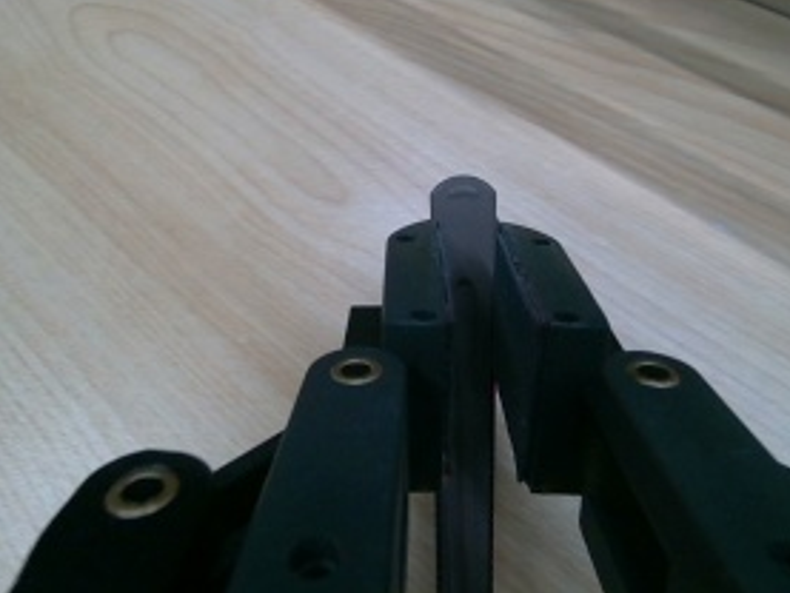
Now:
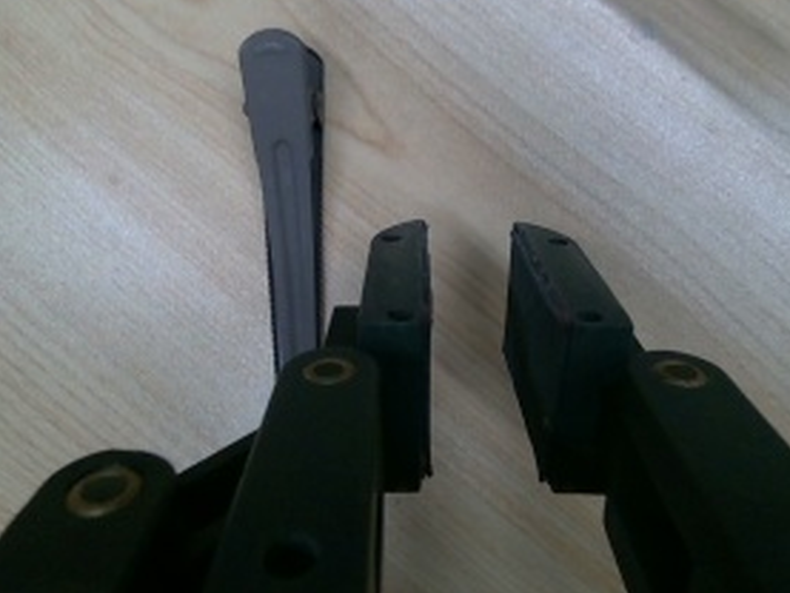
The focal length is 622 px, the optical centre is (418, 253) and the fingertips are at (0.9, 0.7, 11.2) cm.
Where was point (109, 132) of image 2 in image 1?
[245, 300]
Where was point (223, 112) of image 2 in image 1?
[352, 286]
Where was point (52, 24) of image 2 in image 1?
[212, 218]
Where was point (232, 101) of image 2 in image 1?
[360, 275]
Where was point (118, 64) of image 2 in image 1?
[263, 247]
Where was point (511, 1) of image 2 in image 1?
[602, 207]
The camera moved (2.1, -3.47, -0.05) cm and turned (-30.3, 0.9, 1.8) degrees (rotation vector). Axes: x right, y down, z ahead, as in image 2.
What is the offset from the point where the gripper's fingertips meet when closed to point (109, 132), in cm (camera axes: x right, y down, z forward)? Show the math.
In image 1: (245, 300)
Lens distortion: small
Corrected for the turn = (245, 300) rotated by (30.3, -0.9, -1.8) degrees = (211, -44)
Disparity in y = -44 − 132 = -176 px
Pixels from centre = -44 − 253 = -297 px
Depth = (focal length × move down − pixels from centre × move ahead) / disparity = (622 × (-3.47) − (-297) × (-0.05)) / (-176) = (-2158.34 − 14.85) / (-176) = -2173.19 / (-176) = 12.3 cm
Right of the camera = (x − centre x) × depth / focal length = (109 − 418) × 12.3 / 622 = -6.1 cm
Down from the camera = (y − centre y) × depth / focal length = (132 − 253) × 12.3 / 622 = -2.4 cm
Offset = (right, down, depth) − fingertips = (-6.1, -2.4, 12.3) − (0.9, 0.7, 11.2) = (-7.0, -3.1, 1.1) cm
Between the fingers? no
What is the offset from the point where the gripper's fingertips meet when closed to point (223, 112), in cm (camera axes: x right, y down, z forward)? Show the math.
In image 1: (352, 286)
Lens distortion: small
Corrected for the turn = (352, 286) rotated by (30.3, -0.9, -1.8) degrees = (329, -65)
Disparity in y = -65 − 112 = -177 px
Pixels from centre = -65 − 253 = -318 px
Depth = (focal length × move down − pixels from centre × move ahead) / disparity = (622 × (-3.47) − (-318) × (-0.05)) / (-177) = (-2158.34 − 15.9) / (-177) = -2174.24 / (-177) = 12.3 cm
Right of the camera = (x − centre x) × depth / focal length = (223 − 418) × 12.3 / 622 = -3.9 cm
Down from the camera = (y − centre y) × depth / focal length = (112 − 253) × 12.3 / 622 = -2.8 cm
Offset = (right, down, depth) − fingertips = (-3.9, -2.8, 12.3) − (0.9, 0.7, 11.2) = (-4.8, -3.5, 1.1) cm
Between the fingers? no
